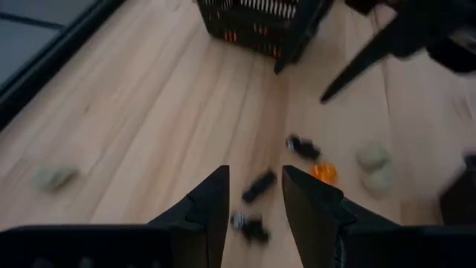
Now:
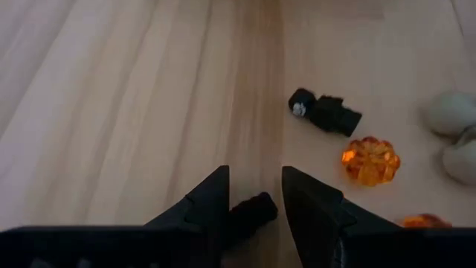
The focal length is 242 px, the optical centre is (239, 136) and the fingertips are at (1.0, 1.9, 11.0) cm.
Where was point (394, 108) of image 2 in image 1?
[342, 150]
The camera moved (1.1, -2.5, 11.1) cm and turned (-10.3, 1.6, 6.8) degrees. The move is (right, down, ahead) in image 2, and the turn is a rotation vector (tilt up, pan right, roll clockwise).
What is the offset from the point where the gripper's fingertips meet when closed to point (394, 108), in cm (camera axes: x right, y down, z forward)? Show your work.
Match in image 1: (342, 150)
Lens distortion: small
With the camera's turn undone = (342, 150) rotated by (10.3, -1.6, -6.8) degrees = (333, 95)
Parallax in x = 333 - 394 = -61 px
Pixels from centre = 333 - 239 = 94 px
Depth = (focal length · move right - pixels from centre · move ahead) / parallax = (242 · 1.1 - 94 · 11.1) / (-61) = (266.2 - 1043.4) / (-61) = -777.2 / (-61) = 12.7 cm
Right of the camera = (x - centre x) · depth / focal length = (394 - 239) · 12.7 / 242 = 8.1 cm
Down from the camera = (y - centre y) · depth / focal length = (108 - 136) · 12.7 / 242 = -1.5 cm
Offset = (right, down, depth) - fingertips = (8.1, -1.5, 12.7) - (1.0, 1.9, 11.0) = (7.1, -3.4, 1.7) cm
Between the fingers? no
